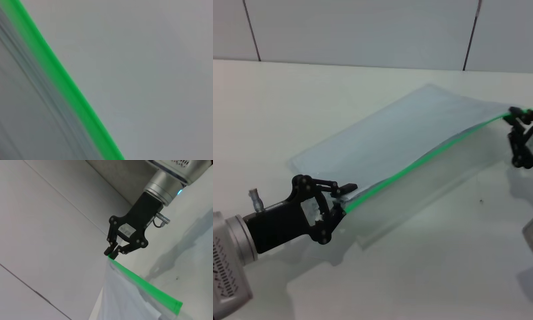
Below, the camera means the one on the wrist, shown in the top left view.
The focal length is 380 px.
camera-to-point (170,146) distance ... 16.9 in.
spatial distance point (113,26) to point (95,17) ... 1.1 in.
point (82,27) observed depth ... 18.6 in.
